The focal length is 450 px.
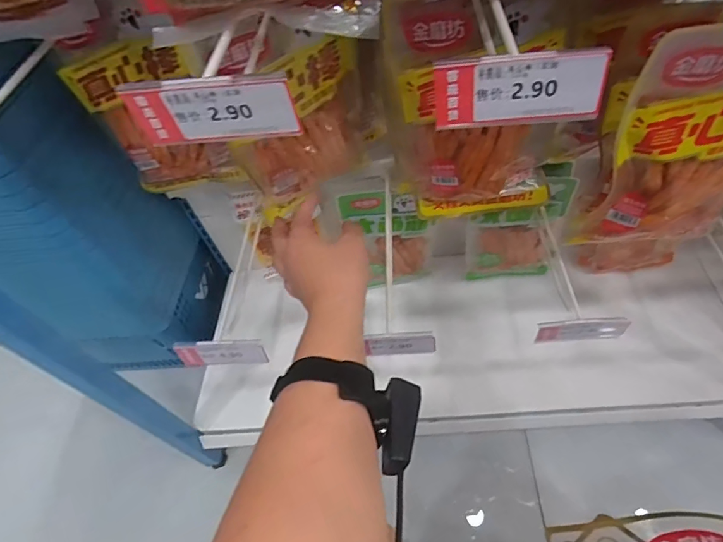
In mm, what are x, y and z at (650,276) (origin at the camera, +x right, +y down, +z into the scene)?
(546, 10, 799)

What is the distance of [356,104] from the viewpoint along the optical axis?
0.548 meters

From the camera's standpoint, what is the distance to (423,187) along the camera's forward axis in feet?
1.813

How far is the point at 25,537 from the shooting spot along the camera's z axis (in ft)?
2.928

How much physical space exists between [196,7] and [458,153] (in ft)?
0.952

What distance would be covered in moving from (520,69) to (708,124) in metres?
0.228

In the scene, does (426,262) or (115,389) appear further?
(426,262)

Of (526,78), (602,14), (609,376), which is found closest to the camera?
(526,78)

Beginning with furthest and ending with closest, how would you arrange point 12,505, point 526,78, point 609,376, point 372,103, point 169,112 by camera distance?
point 12,505 → point 609,376 → point 372,103 → point 169,112 → point 526,78

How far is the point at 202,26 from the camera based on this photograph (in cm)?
32.8

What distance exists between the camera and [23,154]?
56.4 centimetres

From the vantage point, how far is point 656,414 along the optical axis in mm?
695

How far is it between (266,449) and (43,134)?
0.502 metres

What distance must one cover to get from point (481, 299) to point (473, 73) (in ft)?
2.142

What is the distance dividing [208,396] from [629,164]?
762mm

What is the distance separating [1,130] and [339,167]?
367mm

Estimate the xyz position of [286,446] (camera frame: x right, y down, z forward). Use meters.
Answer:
(-0.046, 0.111, 0.292)

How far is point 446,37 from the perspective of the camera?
41.6cm

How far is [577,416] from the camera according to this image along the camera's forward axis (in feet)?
2.314

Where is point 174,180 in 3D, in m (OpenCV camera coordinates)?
(-0.259, -0.126, 0.663)

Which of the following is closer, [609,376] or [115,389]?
[115,389]

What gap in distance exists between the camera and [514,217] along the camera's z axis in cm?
73.5

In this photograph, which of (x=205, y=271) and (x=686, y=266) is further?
(x=205, y=271)
